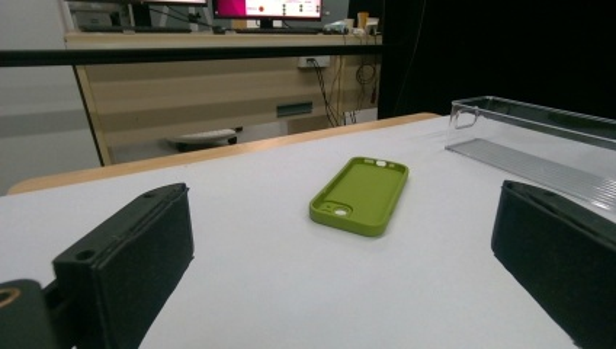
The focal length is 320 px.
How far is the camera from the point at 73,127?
1161 millimetres

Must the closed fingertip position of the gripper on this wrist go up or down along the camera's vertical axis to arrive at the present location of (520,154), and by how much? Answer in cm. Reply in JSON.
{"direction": "up", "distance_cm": 3.2}

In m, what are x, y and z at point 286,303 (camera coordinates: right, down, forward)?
(-0.015, 0.087, 0.213)

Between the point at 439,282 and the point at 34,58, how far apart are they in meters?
1.079

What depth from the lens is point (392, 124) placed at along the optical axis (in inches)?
26.55

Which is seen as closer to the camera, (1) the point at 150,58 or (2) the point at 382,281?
(2) the point at 382,281

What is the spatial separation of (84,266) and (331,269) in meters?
0.206

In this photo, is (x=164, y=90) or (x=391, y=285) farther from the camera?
(x=164, y=90)

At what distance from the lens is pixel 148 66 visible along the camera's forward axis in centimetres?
123.5

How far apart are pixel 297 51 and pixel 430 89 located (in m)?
0.622

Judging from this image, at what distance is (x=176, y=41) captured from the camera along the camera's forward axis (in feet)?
4.072

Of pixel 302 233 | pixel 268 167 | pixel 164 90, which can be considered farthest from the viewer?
pixel 164 90

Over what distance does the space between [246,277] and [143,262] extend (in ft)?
0.583

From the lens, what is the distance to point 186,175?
0.389 metres

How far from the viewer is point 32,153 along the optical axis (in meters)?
1.122

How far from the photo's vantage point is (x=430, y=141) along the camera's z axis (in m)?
0.520

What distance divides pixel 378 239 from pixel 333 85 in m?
1.517

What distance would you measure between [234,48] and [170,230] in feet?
3.669

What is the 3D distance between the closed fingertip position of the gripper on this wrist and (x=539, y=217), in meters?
0.060

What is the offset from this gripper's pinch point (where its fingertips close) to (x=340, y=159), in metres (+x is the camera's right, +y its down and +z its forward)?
(0.035, -0.029, 0.329)

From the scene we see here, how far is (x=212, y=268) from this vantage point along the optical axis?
24.2 cm

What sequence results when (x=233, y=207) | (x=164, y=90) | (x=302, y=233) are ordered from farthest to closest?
1. (x=164, y=90)
2. (x=233, y=207)
3. (x=302, y=233)

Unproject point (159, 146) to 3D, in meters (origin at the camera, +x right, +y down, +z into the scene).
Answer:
(-0.983, -0.186, 2.069)

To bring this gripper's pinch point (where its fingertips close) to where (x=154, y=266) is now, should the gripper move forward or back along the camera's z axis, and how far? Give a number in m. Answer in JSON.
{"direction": "back", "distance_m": 0.042}

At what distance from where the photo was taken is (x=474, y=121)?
1.448 ft

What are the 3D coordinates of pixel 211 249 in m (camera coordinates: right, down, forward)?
(-0.081, 0.063, 0.263)

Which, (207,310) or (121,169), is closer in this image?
(207,310)
